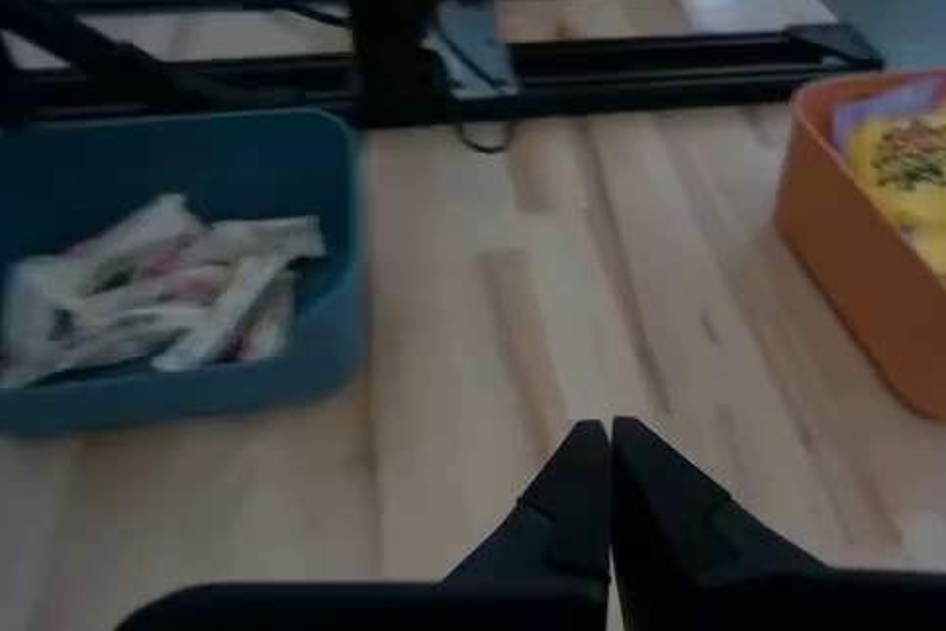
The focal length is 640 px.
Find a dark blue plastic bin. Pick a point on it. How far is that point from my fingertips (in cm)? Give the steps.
Where the fingertips would meet: at (592, 445), depth ≈ 10.9 cm
Dark blue plastic bin: at (12, 194), depth ≈ 32.5 cm
Forward = object depth - fingertip depth = 32.5 - 10.9 = 21.6 cm
Right of the fingertips ≈ -27.8 cm
Down from the fingertips ≈ -9.2 cm
Straight-line distance = √(forward² + right² + down²) = √(21.6² + (-27.8)² + (-9.2)²) = 36.4 cm
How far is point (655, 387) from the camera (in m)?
0.33
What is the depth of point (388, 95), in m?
0.44
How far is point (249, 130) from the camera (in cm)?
33.0
